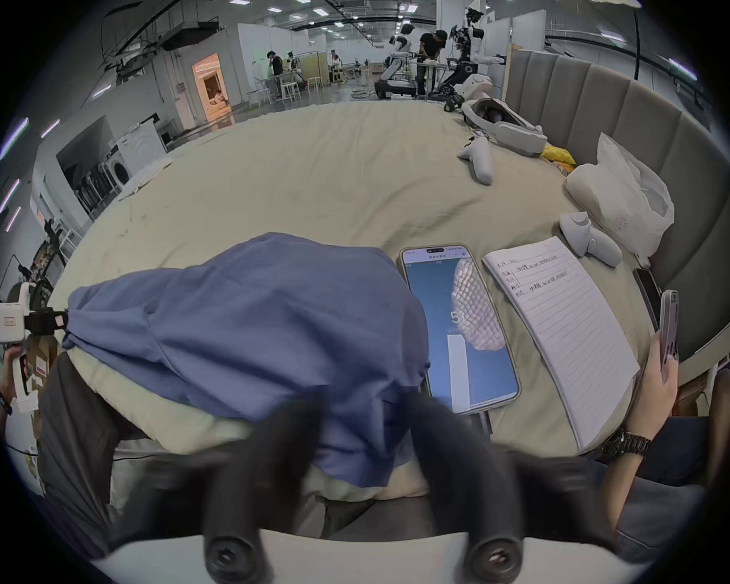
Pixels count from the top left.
1. i need the depth for the surface at (527, 301)
Use inches. Digits only.
6.9
2. How far off is the surface at (426, 273) from whoever took this picture (inches)? Digits only.
7.6
3. I want to know how far the surface at (455, 327) is from the camera. Use inches. Digits only.
6.4
4. Is the surface at (285, 115) or is the surface at (525, 165) the farther one from the camera?
surface at (285, 115)
